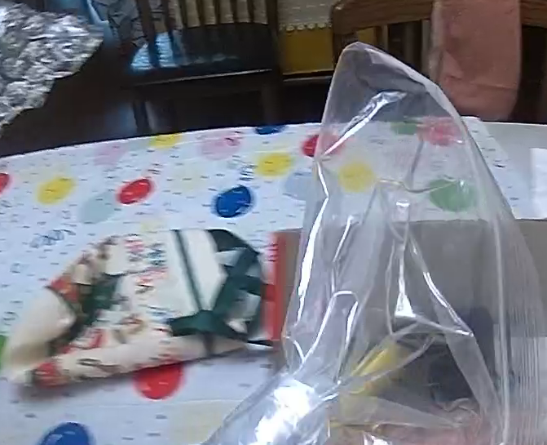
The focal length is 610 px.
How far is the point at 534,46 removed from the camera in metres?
1.03

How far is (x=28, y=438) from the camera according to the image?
1.244 feet

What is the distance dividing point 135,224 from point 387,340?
1.343 ft

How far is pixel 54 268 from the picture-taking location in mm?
517

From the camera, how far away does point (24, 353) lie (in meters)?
0.41

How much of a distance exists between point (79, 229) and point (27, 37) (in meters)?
0.35

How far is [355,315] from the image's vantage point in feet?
0.59

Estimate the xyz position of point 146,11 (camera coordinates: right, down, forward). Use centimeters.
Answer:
(-37.9, -65.1, 175.7)

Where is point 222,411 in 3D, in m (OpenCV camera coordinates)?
(-0.034, 0.124, 0.387)

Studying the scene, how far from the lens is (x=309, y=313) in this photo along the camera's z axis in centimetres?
17.9

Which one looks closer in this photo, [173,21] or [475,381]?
[475,381]

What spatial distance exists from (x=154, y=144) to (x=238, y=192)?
0.14 metres

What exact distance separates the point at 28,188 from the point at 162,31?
4.340 ft

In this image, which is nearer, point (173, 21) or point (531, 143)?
point (531, 143)

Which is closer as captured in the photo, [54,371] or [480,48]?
[54,371]

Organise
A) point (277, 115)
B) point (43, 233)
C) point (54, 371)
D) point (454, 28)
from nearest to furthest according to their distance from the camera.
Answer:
point (54, 371), point (43, 233), point (454, 28), point (277, 115)

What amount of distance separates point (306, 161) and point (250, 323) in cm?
22.3

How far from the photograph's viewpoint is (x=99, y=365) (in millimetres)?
398

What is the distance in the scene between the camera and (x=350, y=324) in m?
0.18

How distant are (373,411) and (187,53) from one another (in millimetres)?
1619

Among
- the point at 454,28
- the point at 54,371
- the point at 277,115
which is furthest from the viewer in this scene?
the point at 277,115

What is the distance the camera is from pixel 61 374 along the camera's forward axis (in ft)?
1.29

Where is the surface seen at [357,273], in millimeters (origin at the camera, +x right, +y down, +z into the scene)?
(26, 15, 188)
